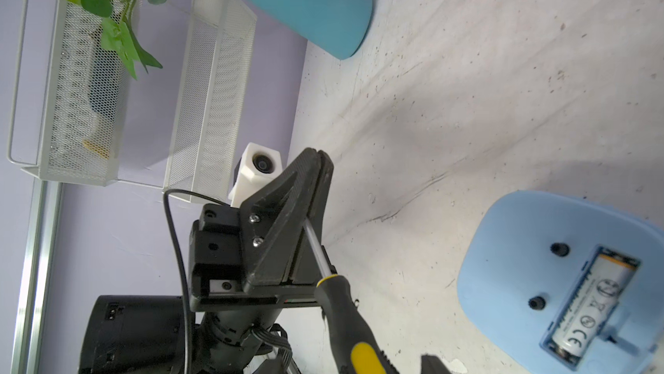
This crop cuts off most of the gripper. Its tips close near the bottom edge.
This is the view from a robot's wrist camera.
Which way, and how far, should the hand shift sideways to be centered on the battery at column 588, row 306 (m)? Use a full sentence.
To line the gripper up with the battery at column 588, row 306, it needs to move 0.118 m right.
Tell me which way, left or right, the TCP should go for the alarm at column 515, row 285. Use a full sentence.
From the hand's current position, the alarm at column 515, row 285 is to the right.
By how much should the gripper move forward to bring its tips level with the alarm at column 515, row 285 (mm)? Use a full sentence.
Along the gripper's pointing direction, the alarm at column 515, row 285 lies ahead of the fingertips by 61 mm.
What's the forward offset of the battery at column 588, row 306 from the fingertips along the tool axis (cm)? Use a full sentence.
Along where the gripper points, the separation between its tips and the battery at column 588, row 306 is 3.6 cm.
